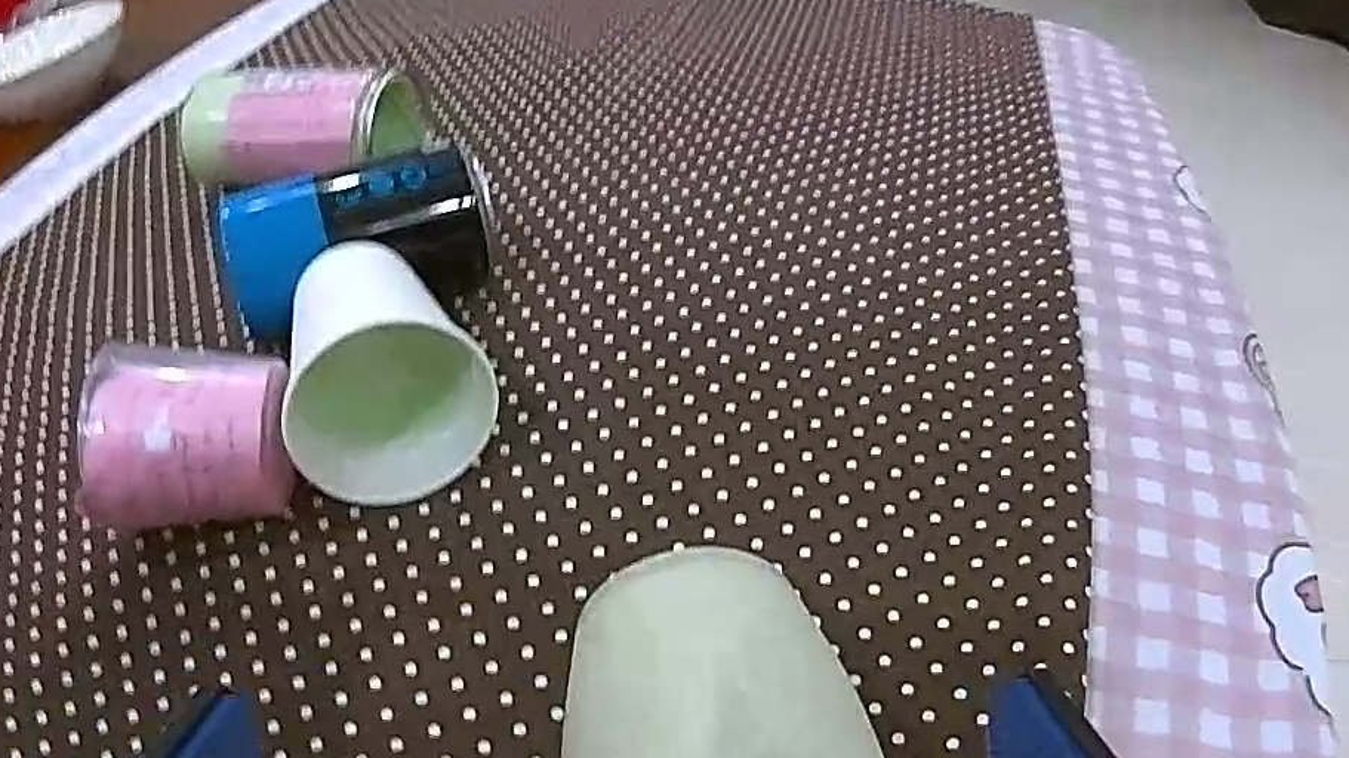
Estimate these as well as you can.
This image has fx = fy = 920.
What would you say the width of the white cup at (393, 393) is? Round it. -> roughly 7 cm
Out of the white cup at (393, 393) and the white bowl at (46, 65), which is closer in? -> the white cup
